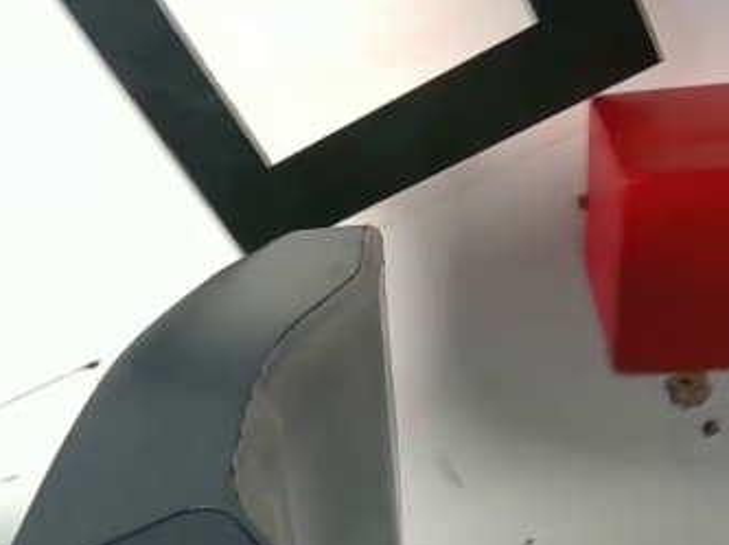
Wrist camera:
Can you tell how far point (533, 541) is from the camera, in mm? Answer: 231 mm.
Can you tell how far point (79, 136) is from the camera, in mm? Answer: 184 mm.
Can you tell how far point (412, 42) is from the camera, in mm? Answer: 168 mm.
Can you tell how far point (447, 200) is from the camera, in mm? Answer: 183 mm.
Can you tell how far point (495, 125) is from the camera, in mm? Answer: 174 mm.
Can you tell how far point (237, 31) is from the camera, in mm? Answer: 170 mm.
